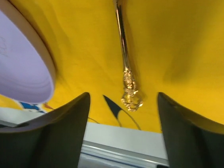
1. what is distance of the plate at x=22, y=70 to the camera
Its depth is about 22.9 centimeters.
2. right shift needed to reach the plate at x=22, y=70?
No
3. Fingertips: closer than 11 centimeters to the gold spoon at x=121, y=44?
Yes
